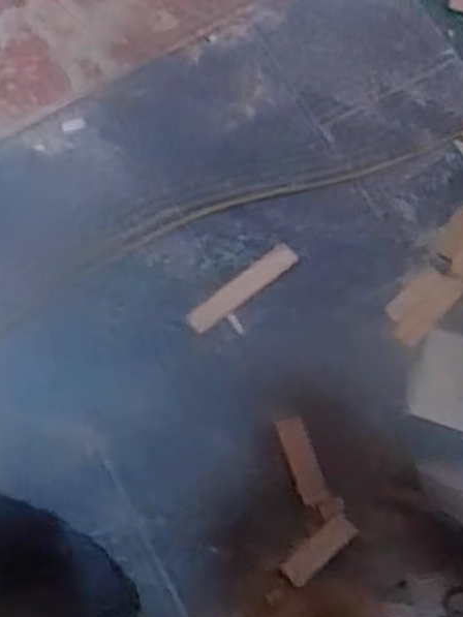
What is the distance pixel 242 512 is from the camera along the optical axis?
3.989ft

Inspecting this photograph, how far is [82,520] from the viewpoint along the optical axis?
1.203 metres

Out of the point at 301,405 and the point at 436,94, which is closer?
the point at 301,405

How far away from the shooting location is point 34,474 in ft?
3.958

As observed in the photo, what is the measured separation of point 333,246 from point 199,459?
417mm

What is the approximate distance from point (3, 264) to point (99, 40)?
0.450m

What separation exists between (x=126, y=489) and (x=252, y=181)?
0.552 metres

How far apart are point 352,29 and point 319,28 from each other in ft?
0.208

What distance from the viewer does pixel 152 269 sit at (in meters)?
1.266

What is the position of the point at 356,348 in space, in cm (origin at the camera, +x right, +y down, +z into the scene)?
(20.1, 6.3, 126.7)

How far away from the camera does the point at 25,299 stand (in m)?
1.231

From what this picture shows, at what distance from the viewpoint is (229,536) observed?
120.6 cm

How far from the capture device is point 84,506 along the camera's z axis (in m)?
1.207

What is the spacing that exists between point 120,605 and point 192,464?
0.760 ft

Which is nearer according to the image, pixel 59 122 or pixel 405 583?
pixel 405 583

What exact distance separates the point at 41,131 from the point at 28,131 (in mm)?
24

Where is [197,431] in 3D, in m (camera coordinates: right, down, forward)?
(-0.056, 0.196, 1.239)

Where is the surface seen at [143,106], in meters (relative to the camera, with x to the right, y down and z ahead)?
(-0.158, -0.362, 1.323)

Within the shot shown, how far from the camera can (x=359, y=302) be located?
128.6 centimetres

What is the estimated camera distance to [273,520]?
1208 millimetres
